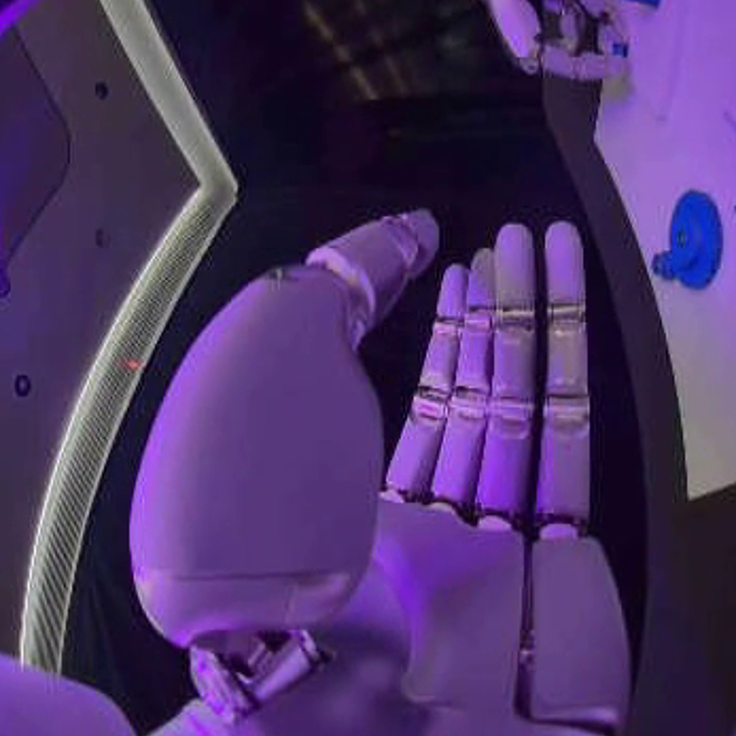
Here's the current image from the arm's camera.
Depth reading at the spot at (172, 213), in meters? Answer in JSON. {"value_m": 1.31}
Depth reading at the spot at (153, 232), in meters? Answer in JSON. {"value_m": 1.22}
Depth reading at the spot at (128, 160), in meters? Answer in JSON. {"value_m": 1.04}
Depth reading at the spot at (189, 102), in meters? Answer in JSON. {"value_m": 1.30}
